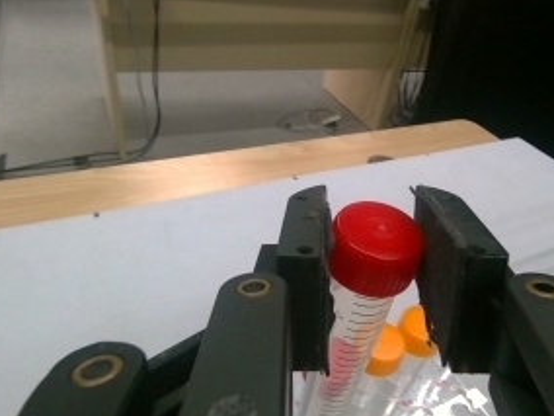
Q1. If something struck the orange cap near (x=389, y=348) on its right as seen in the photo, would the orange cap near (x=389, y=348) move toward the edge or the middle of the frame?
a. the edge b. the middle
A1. b

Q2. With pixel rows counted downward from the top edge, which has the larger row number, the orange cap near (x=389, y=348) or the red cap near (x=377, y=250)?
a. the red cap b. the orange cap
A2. b

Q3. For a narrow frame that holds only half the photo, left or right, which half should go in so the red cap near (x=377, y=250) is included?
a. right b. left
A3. a

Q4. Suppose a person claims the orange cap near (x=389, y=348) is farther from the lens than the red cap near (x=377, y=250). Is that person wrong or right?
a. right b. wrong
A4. a

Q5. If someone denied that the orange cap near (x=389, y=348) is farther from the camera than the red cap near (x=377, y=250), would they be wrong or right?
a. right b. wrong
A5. b

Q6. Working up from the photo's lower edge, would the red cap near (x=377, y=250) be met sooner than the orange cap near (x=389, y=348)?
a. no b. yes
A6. a

